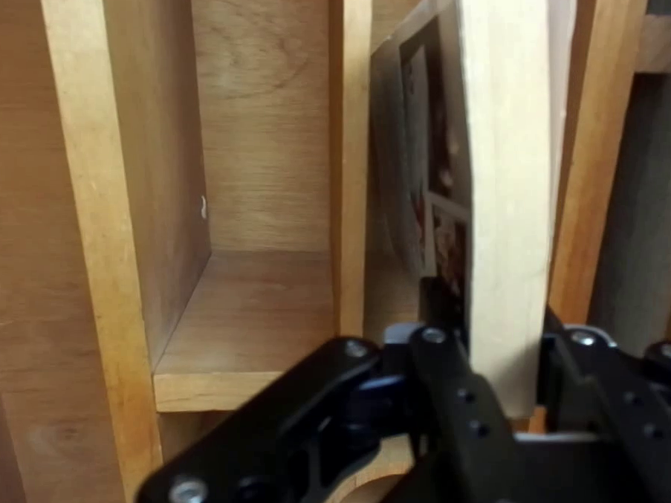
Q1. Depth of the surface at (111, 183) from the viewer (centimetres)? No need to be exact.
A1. 19

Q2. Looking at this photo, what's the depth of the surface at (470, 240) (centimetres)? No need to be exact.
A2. 13

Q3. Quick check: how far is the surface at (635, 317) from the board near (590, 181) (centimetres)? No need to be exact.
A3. 7

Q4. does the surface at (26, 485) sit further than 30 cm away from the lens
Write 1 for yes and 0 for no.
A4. 1

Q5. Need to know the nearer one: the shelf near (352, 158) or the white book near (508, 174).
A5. white book

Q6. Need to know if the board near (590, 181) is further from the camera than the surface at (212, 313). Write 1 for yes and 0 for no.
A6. 0

